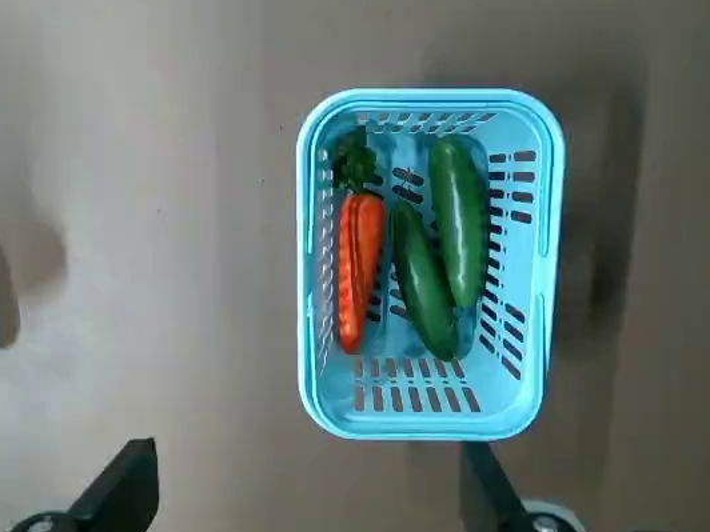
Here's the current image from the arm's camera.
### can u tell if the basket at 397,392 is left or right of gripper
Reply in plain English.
My answer: right.

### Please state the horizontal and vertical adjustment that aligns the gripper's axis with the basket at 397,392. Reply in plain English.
It's 59 millimetres to the right and 100 millimetres down.

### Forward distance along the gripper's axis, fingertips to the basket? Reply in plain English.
It's 312 millimetres.

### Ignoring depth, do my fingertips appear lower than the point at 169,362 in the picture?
Yes.

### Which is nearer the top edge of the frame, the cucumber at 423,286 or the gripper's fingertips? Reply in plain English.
The cucumber at 423,286 is nearer the top of the frame than the gripper's fingertips.

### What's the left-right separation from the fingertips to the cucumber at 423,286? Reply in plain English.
Something like 86 millimetres to the right.

